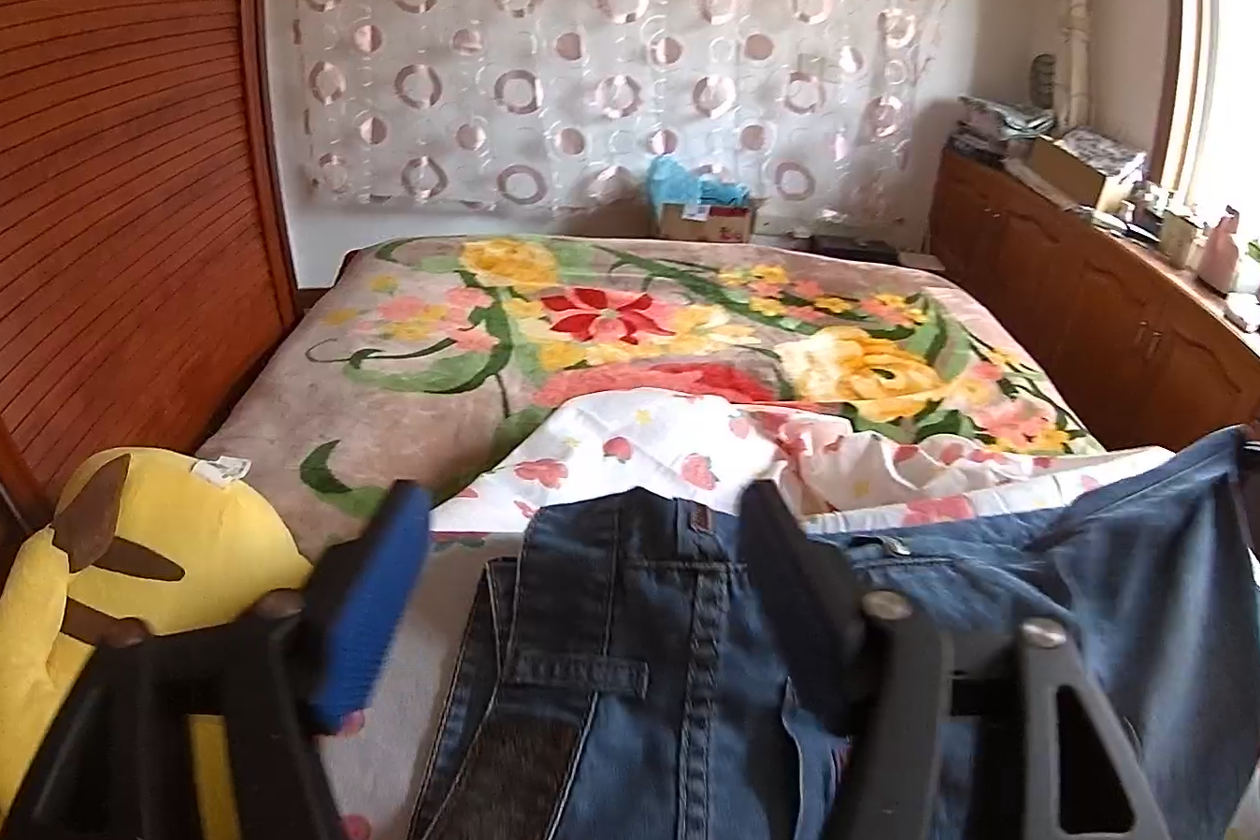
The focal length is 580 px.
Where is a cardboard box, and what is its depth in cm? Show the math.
Position in the image: (698, 224)
Endpoints: (654, 223), (753, 222)
Apparent size = √((753 - 654)² + (223 - 222)²) = 99 px
Physical size ≈ 29.9 cm
Distance = focal length · physical size / apparent size = 580 · 29.9 / 99 = 175.2 cm
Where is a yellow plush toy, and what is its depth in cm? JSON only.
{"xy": [174, 545], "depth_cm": 30.5}
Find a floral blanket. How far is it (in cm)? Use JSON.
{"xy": [444, 347], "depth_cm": 84.7}
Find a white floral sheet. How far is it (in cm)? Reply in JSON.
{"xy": [698, 448], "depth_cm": 63.3}
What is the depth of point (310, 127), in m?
1.654
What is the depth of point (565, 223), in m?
1.868
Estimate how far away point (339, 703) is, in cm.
6.3
